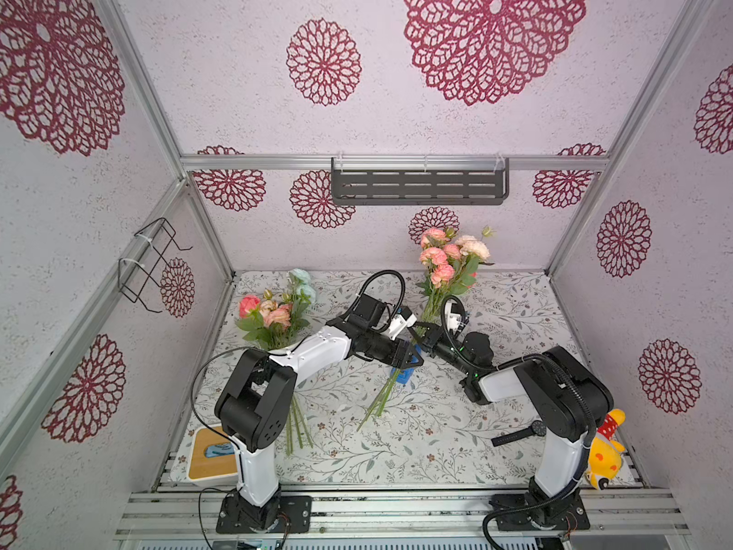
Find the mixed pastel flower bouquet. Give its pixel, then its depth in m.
(272, 321), 1.009 m
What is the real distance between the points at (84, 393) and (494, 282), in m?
1.16
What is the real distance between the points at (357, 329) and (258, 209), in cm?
62.6
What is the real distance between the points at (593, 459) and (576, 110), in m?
0.85
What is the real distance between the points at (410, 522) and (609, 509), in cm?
45.4
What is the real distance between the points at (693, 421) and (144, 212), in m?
1.34
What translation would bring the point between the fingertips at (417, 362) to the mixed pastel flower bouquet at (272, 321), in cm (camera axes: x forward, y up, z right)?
14.4, 9.6, -41.0
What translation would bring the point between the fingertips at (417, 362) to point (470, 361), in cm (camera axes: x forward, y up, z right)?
-11.4, 2.1, 10.3
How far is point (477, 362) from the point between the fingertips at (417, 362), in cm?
16.8
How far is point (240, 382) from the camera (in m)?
0.51
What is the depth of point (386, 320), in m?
0.82
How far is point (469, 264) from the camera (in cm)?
90.2
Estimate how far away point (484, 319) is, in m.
1.11
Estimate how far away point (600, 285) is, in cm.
102.4
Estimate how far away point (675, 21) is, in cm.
72.5
